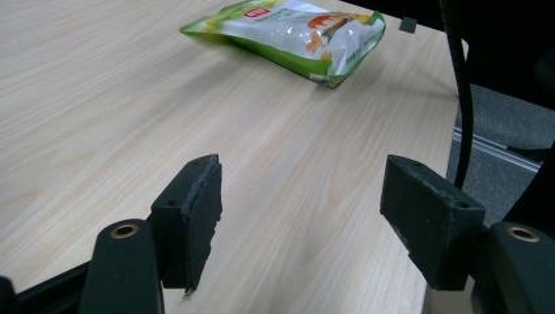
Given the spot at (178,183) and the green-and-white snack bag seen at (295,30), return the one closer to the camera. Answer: the spot at (178,183)
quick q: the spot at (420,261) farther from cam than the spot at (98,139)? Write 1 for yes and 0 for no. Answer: 0
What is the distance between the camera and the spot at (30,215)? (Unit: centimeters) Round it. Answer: roughly 17 centimetres
